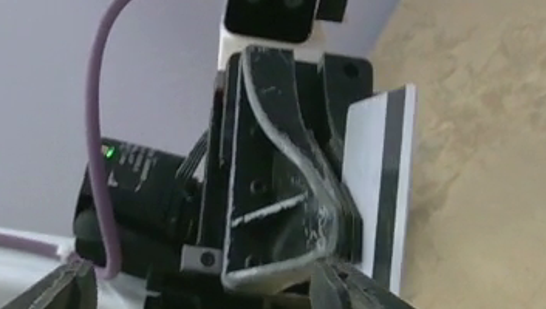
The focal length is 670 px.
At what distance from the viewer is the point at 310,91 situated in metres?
0.271

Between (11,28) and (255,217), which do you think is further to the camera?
(11,28)

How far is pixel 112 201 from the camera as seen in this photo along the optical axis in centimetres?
32.9

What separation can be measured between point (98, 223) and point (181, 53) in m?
0.484

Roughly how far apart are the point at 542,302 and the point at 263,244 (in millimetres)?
223

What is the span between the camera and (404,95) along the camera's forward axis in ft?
0.576

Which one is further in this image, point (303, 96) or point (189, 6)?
point (189, 6)

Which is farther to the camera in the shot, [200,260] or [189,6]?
[189,6]

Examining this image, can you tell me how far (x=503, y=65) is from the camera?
21.55 inches

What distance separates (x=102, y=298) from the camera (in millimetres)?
369

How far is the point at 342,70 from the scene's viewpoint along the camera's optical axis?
0.280m

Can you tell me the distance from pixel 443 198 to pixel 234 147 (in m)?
0.309

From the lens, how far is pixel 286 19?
307 millimetres

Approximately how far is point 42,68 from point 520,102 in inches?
20.81

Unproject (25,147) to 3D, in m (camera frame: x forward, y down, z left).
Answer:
(0.788, -0.008, 0.299)

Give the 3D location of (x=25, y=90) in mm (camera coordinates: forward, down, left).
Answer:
(772, -76, 295)

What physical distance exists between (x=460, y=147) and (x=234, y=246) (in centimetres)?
34.2

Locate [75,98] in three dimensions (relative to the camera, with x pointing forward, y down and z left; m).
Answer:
(0.786, -0.068, 0.238)

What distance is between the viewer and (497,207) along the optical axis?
1.552 feet

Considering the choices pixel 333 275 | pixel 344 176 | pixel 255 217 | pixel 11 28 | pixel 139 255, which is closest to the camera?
pixel 333 275

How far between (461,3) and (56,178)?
50.0cm

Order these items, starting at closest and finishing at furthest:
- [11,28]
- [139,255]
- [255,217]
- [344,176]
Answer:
[344,176]
[255,217]
[139,255]
[11,28]

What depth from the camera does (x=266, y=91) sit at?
0.260 metres
